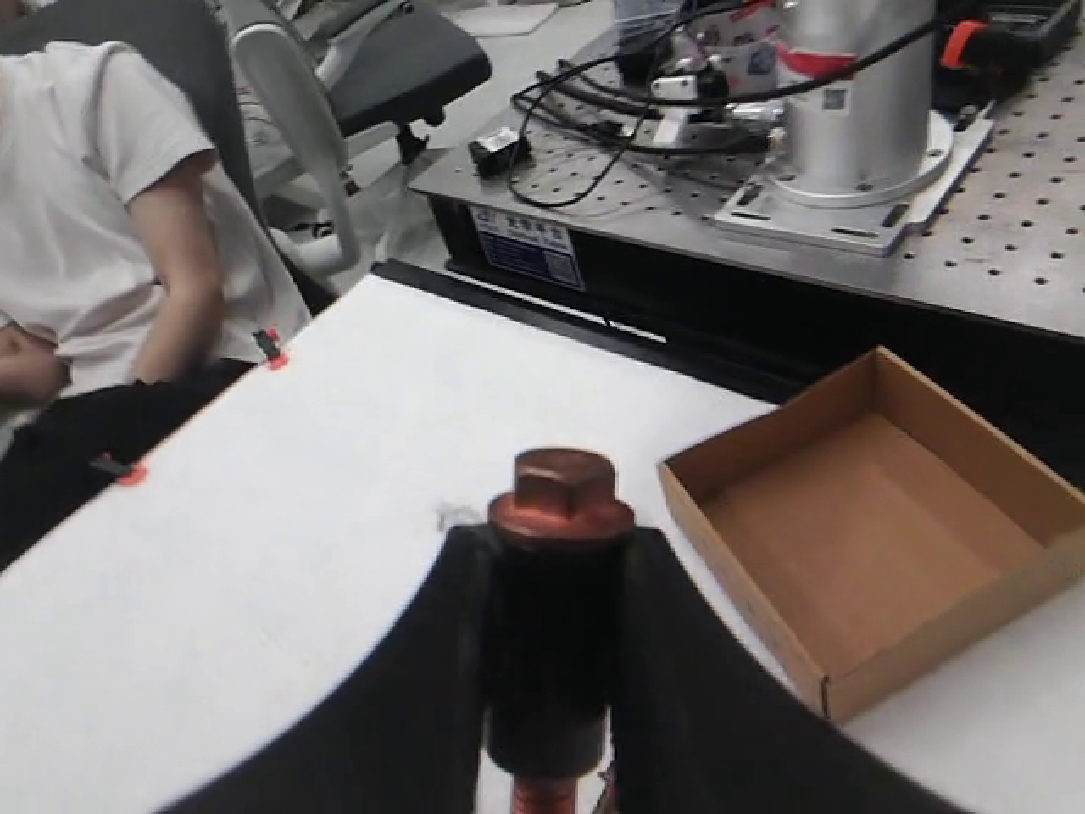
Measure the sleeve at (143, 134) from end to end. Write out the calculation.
Physical span: about 14.3 cm
Opposite edges: (100, 64), (167, 173)
Span in the image = sqrt((167 - 100)^2 + (173 - 64)^2) = 128 px
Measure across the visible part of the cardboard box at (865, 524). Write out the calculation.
Physical span: about 15.4 cm
Opposite edges: (735, 604), (1008, 437)
Span in the image = sqrt((1008 - 735)^2 + (604 - 437)^2) = 320 px
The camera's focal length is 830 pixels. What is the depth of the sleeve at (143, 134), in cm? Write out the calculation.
Depth = focal length * physical span / span in the image = 830 * 14.3 / 128 = 92.7 cm
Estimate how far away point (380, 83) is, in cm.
203.7
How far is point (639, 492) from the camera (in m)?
0.507
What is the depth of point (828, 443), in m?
0.493
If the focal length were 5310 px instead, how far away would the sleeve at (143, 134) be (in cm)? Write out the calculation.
Depth = focal length * physical span / span in the image = 5310 * 14.3 / 128 = 593.2 cm
